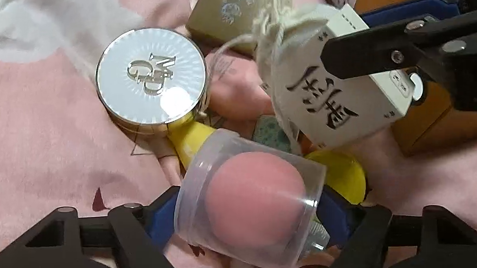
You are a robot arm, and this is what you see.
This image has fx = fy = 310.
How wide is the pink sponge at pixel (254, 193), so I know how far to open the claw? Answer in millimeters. 42 mm.
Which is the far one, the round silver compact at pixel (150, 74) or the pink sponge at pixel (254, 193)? The round silver compact.
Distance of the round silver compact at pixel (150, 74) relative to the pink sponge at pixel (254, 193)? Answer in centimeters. 10.9 cm.
